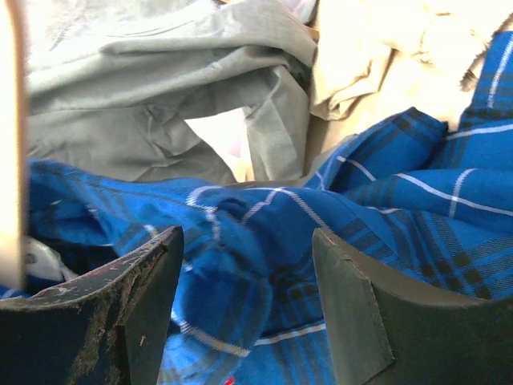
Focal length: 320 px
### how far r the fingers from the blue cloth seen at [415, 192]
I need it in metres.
The blue cloth seen at [415, 192] is 0.122 m away.

